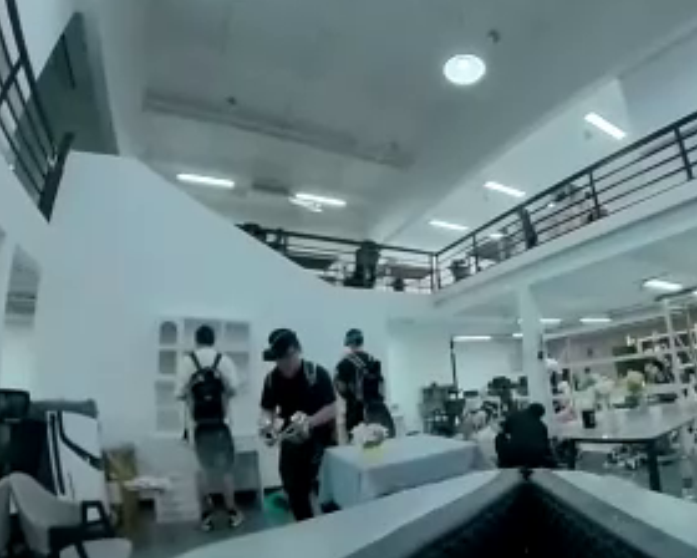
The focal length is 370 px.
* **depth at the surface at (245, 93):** 7.0 meters
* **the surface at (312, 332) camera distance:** 5.0 meters
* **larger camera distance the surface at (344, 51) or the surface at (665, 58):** The surface at (344, 51)
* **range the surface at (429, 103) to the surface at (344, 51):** 1.8 meters
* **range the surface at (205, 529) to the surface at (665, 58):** 7.5 meters
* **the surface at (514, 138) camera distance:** 6.2 meters
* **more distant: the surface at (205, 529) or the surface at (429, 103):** The surface at (429, 103)
